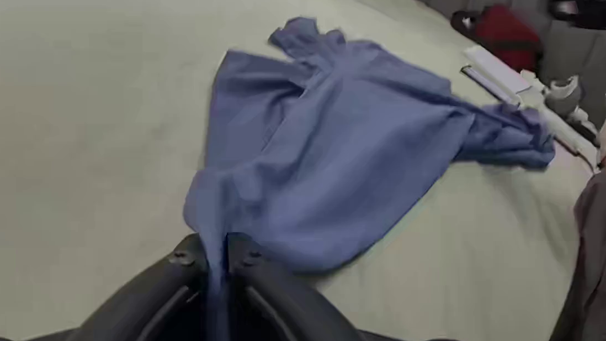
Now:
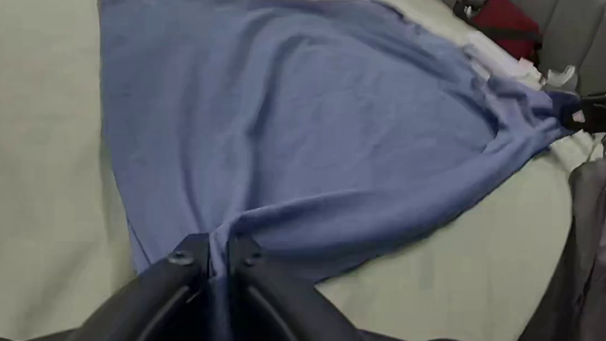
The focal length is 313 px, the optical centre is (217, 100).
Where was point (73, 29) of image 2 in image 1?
[66, 108]
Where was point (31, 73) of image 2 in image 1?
[28, 173]
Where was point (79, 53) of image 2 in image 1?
[75, 143]
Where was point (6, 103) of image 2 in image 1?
[7, 214]
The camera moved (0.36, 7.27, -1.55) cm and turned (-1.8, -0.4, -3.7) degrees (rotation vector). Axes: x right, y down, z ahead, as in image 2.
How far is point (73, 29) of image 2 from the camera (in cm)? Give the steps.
Match in image 1: (66, 108)
Lens distortion: too large to triangulate
Estimated depth ≈ 34.5 cm
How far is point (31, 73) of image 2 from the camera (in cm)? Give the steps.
Match in image 1: (28, 173)
Lens distortion: too large to triangulate
Estimated depth ≈ 26.4 cm
